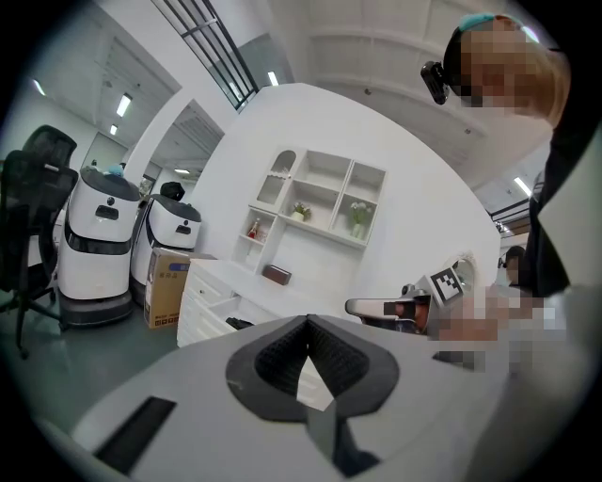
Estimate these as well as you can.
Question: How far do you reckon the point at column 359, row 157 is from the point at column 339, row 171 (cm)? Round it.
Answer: 31

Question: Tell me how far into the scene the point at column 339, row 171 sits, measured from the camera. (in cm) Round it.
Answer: 125

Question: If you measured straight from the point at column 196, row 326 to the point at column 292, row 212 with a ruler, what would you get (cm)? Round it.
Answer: 110

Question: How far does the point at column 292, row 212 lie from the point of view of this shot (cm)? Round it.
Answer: 130

